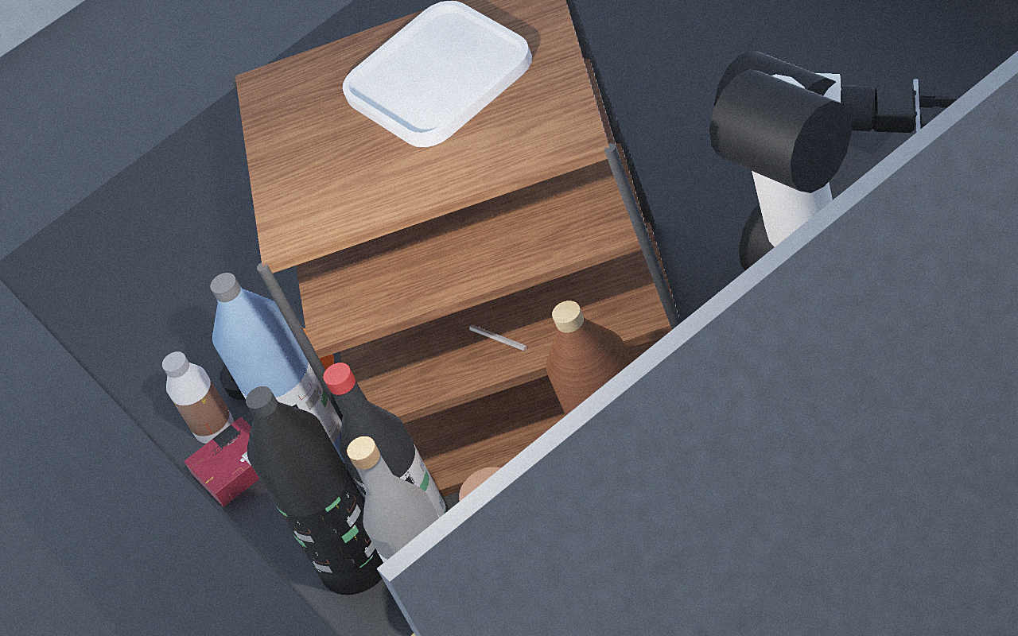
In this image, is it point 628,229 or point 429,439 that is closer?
point 628,229

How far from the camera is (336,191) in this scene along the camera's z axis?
2587 millimetres

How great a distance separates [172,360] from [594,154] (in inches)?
27.13

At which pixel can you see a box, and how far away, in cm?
(224, 463), 295.1 cm

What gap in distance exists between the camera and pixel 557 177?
271.0 centimetres

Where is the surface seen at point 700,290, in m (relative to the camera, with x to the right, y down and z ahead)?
(0.229, -0.033, 2.946)

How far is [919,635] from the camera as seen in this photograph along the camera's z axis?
2630 millimetres

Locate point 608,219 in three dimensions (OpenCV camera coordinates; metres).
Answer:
(0.107, -0.107, 2.646)

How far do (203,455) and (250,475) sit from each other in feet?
0.224

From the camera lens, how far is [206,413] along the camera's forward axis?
9.775 feet

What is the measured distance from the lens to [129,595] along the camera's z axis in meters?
3.950

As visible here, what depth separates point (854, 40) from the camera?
10.327 ft

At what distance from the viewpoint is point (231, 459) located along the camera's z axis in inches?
116.18

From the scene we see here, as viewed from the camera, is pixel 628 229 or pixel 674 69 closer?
pixel 628 229

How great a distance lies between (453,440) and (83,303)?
637 millimetres

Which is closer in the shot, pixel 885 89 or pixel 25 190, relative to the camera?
pixel 885 89

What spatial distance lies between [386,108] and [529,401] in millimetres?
436

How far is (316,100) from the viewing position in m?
2.692
